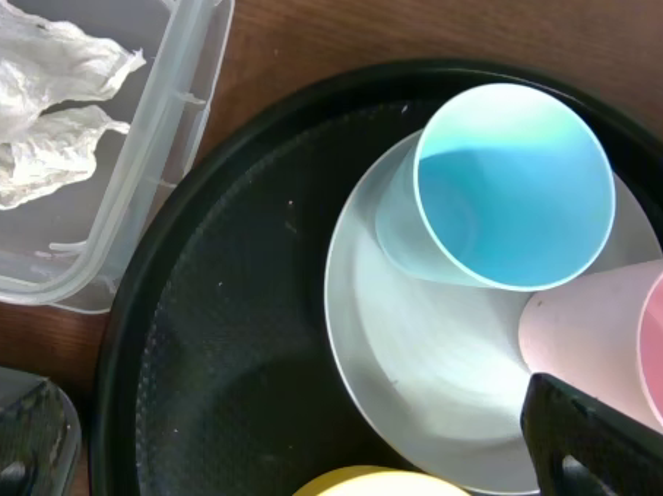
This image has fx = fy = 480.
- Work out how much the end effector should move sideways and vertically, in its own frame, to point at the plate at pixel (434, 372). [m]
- right 0.071 m, then down 0.099 m
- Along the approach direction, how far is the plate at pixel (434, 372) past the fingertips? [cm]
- 11.7 cm
